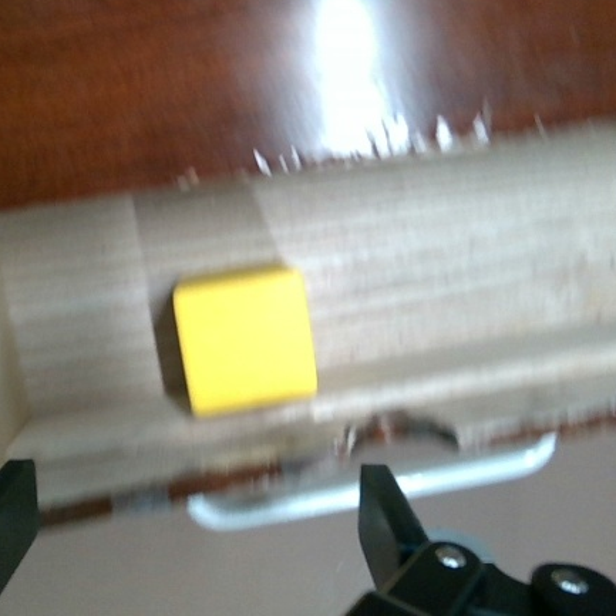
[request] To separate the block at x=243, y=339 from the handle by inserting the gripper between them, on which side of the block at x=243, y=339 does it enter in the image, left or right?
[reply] right
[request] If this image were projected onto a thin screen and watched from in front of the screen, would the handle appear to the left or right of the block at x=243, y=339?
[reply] right
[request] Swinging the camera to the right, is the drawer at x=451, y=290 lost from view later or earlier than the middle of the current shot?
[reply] later
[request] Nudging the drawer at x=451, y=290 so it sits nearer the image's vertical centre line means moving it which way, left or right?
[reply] left
